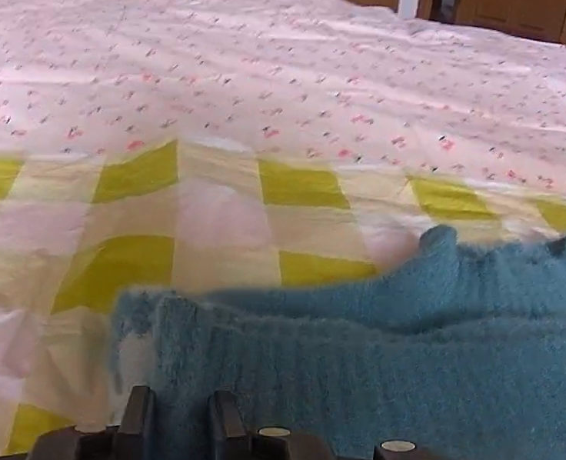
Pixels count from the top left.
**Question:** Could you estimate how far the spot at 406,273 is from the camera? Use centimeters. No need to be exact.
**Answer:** Approximately 27 cm.

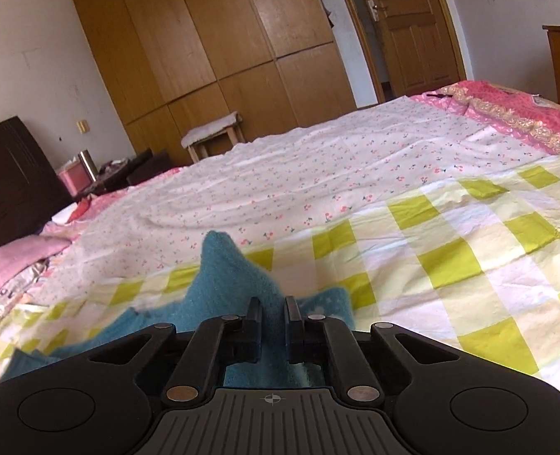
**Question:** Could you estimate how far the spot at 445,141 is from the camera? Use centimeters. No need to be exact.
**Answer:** Approximately 49 cm.

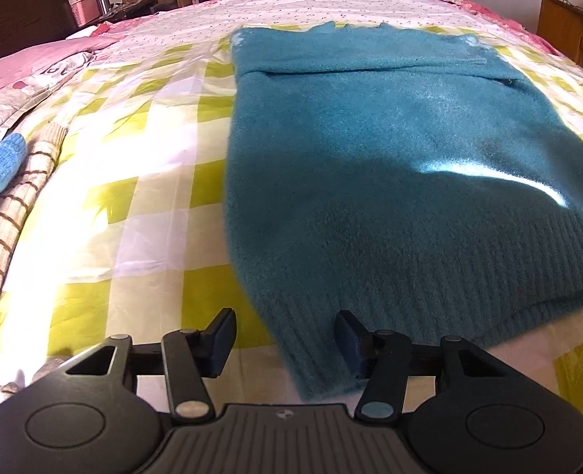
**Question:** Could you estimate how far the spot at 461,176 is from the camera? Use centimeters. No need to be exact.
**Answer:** Approximately 20 cm.

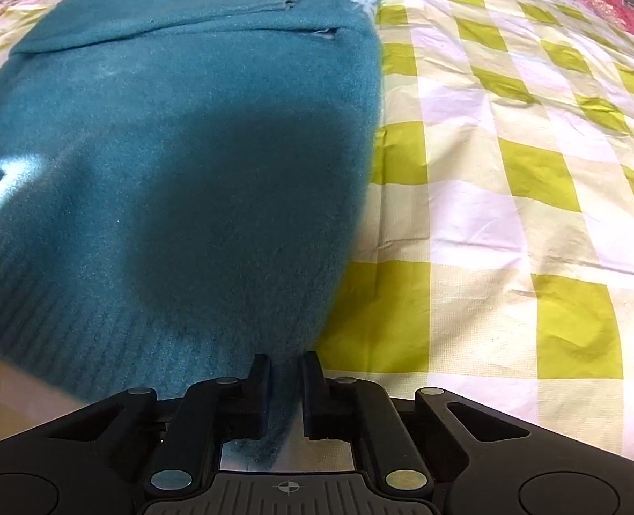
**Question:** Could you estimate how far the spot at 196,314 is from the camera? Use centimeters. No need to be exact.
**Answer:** Approximately 17 cm.

